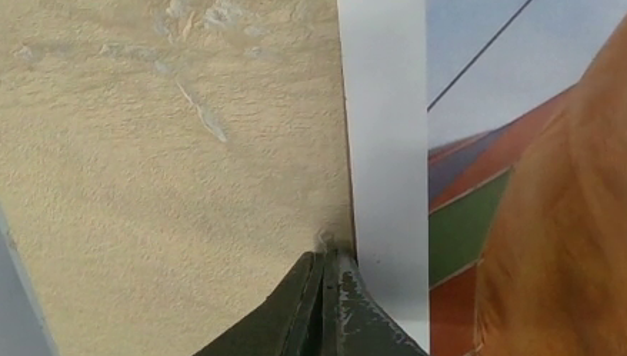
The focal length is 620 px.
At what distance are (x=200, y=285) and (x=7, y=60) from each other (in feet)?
0.249

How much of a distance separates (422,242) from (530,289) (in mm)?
25

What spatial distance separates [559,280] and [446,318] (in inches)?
1.11

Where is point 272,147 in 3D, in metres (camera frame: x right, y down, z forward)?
(-0.009, -0.007, 0.141)

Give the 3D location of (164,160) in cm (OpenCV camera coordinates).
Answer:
(-3.7, -0.4, 15.6)

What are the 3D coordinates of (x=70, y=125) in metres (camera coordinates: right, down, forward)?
(-0.062, -0.014, 0.161)

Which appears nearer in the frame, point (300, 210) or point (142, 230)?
point (300, 210)

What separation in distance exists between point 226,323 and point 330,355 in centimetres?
9.9

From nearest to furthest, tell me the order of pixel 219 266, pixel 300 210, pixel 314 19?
pixel 314 19 → pixel 300 210 → pixel 219 266

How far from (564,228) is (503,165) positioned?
0.059 feet

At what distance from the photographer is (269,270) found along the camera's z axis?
0.533ft

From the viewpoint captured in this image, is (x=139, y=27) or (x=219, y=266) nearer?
(x=139, y=27)

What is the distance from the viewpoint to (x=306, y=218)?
14.8 cm

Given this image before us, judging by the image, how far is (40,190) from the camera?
0.179 meters

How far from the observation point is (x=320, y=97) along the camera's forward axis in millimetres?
130

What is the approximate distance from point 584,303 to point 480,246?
0.082 feet

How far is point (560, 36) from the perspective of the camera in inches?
4.10

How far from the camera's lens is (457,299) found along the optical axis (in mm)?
138

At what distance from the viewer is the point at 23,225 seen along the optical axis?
7.45 inches

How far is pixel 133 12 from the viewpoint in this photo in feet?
0.448

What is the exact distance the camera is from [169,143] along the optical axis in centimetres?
15.2

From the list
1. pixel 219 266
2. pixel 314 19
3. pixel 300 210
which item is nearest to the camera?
pixel 314 19

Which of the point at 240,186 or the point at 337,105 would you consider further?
the point at 240,186
